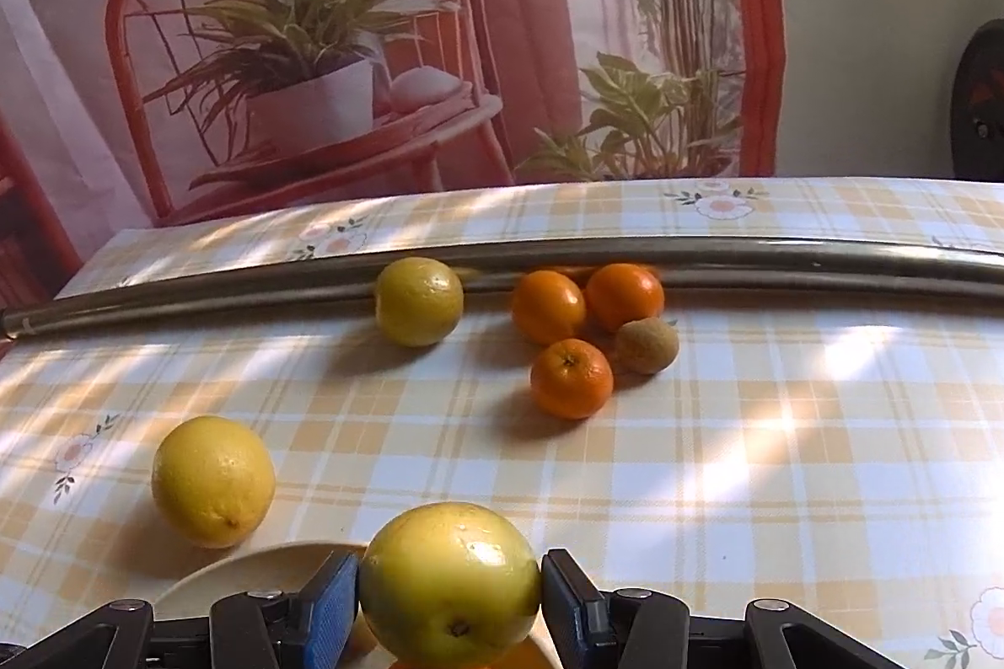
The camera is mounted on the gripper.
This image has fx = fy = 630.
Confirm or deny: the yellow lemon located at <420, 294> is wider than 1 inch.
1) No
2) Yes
2)

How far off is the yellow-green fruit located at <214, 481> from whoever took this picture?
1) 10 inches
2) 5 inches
1)

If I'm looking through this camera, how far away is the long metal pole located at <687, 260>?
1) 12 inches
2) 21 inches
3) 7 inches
1)

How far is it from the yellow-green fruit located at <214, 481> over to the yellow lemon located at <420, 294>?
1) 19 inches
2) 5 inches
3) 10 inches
2)

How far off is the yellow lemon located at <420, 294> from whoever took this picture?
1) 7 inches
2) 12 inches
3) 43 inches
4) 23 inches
2)

